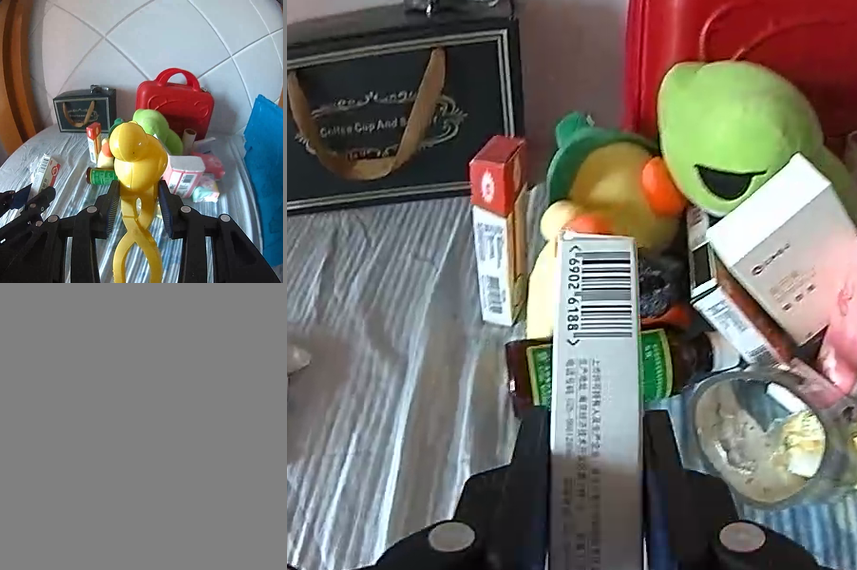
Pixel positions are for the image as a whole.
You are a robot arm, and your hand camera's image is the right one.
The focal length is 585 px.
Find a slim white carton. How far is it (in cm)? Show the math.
Position in the image: (595, 395)
Endpoints: (551, 413), (642, 415)
Size in the image = sqrt((642 - 551)^2 + (415 - 413)^2) = 91 px
True size: about 1.7 cm
Depth = focal length * true size / size in the image = 585 * 1.7 / 91 = 10.9 cm
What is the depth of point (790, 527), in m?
0.299
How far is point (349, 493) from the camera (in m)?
0.315
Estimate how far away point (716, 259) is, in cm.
33.5
